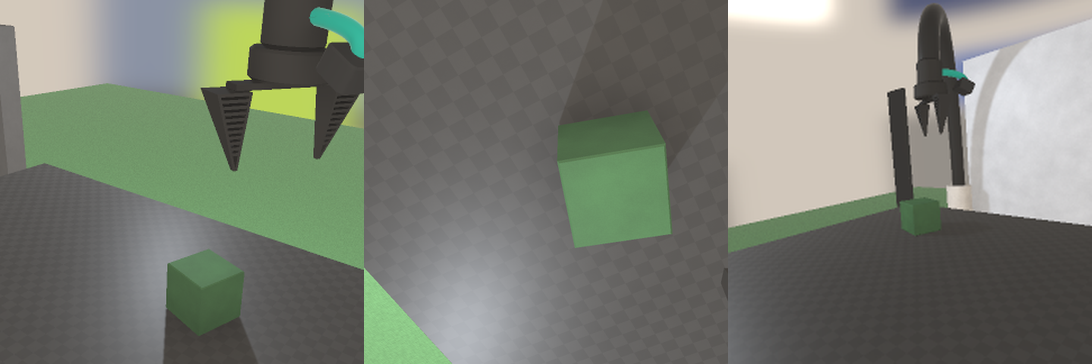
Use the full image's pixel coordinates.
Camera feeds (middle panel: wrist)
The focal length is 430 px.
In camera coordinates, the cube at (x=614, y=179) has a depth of 0.24 m.
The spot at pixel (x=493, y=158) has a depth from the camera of 0.31 m.
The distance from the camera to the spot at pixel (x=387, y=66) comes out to 0.28 m.
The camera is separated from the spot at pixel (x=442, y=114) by 0.29 m.
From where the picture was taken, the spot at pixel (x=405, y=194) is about 0.32 m away.
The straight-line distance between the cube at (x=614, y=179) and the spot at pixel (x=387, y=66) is 0.16 m.
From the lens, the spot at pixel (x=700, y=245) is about 0.34 m away.
